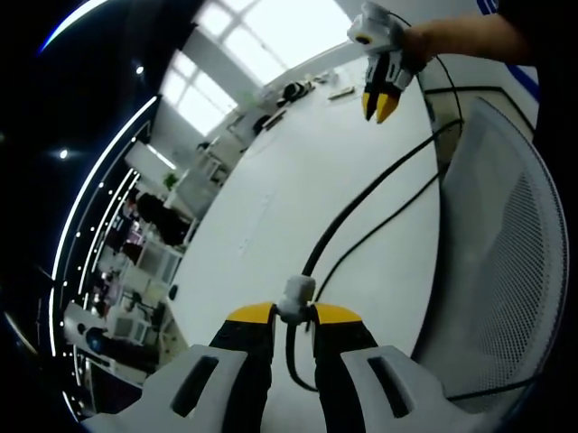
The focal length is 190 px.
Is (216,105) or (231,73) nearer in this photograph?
(231,73)

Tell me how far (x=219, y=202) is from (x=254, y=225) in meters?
0.497

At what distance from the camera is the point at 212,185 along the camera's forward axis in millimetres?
1441

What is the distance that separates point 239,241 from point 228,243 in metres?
0.083

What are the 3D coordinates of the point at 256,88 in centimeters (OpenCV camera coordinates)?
(-51.2, -187.0, 228.2)

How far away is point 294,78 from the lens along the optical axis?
6.502 feet

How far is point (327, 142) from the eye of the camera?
2.319 feet

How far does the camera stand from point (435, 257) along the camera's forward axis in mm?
274

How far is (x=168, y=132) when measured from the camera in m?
3.716

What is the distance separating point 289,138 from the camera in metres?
0.955

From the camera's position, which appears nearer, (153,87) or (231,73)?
(231,73)

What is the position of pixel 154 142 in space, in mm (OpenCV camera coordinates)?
(-4006, -2207, 4189)

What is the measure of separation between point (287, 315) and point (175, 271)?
2384 mm

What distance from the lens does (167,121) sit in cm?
338.3

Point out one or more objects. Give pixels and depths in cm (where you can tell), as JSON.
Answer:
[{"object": "cable", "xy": [358, 200]}, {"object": "gland", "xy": [297, 292], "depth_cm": 11.6}, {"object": "grey mesh chair", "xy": [506, 271]}]

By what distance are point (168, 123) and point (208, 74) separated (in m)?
2.072

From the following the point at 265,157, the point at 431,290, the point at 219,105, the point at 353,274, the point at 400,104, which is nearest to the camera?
the point at 431,290

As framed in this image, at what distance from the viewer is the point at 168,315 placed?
222.8cm
